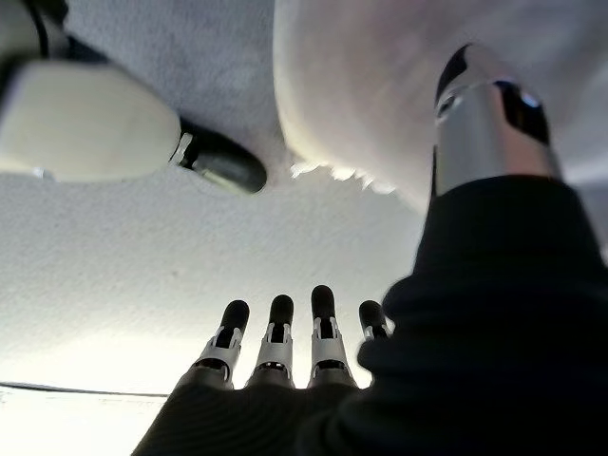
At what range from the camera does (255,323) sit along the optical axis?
48.4 cm

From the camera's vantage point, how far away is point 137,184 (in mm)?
387

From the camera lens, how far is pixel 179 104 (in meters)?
0.362

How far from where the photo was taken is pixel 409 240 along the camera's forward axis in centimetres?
47.5

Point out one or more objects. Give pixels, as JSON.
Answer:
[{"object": "cushion", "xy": [381, 86]}]
